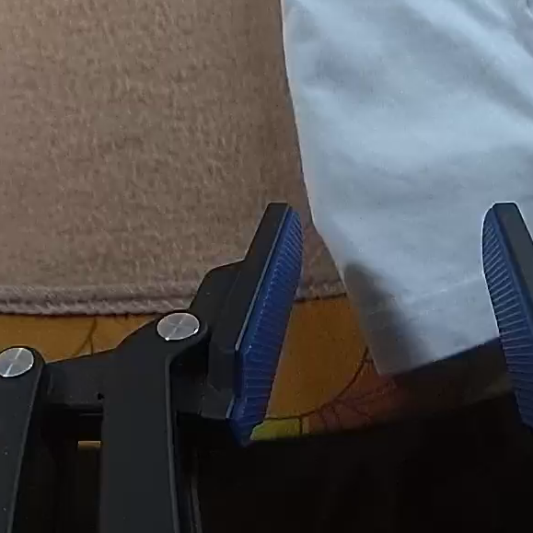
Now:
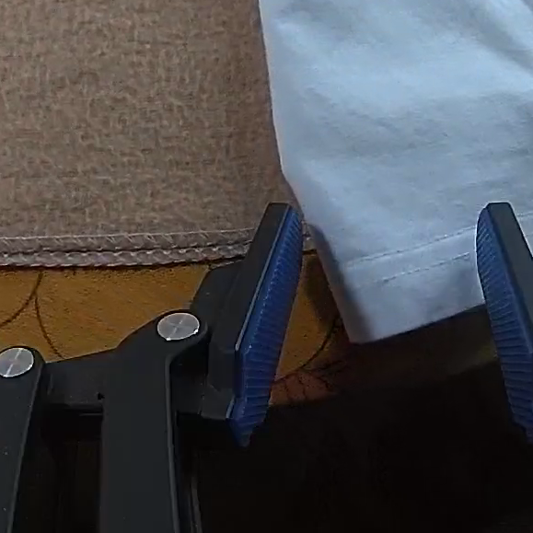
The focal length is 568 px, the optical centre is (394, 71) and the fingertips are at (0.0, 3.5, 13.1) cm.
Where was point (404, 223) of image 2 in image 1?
[426, 267]
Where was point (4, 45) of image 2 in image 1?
[52, 112]
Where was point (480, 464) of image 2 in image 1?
[501, 485]
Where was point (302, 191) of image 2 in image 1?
[332, 241]
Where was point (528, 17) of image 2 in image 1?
out of view
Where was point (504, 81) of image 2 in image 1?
[514, 133]
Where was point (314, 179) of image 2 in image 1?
[343, 231]
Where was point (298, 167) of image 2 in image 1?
[328, 219]
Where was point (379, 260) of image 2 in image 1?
[405, 300]
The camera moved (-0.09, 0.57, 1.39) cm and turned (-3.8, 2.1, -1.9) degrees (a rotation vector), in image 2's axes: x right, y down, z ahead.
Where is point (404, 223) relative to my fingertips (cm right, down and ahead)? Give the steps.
In image 1: (426, 267)
Lens distortion: small
With the camera's turn undone = (426, 267) rotated by (3.8, -2.1, 1.9) degrees = (399, 226)
Parallax in x = 399 − 404 = -5 px, too small to triangulate
Depth by eye ≈ 12.4 cm
Right of the camera = (x − centre x) × depth ÷ focal length = (404 − 394) × 12.4 ÷ 568 = 0.2 cm
Down from the camera = (y − centre y) × depth ÷ focal length = (223 − 71) × 12.4 ÷ 568 = 3.3 cm
From the fingertips = (right, down, depth) − fingertips = (0.2, 3.3, 12.4) − (0.0, 3.5, 13.1) = (0.2, -0.2, -0.7) cm
Would closing now pinch that exact spot? yes
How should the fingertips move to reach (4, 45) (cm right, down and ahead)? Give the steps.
In image 1: (52, 112)
Lens distortion: too large to triangulate
Depth by eye ≈ 11.8 cm
Right of the camera ≈ -9.8 cm
Down from the camera ≈ -0.6 cm
From the fingertips = (right, down, depth) − fingertips = (-9.8, -0.6, 11.8) − (0.0, 3.5, 13.1) = (-9.8, -4.1, -1.3) cm
Would closing now pinch that exact spot? no
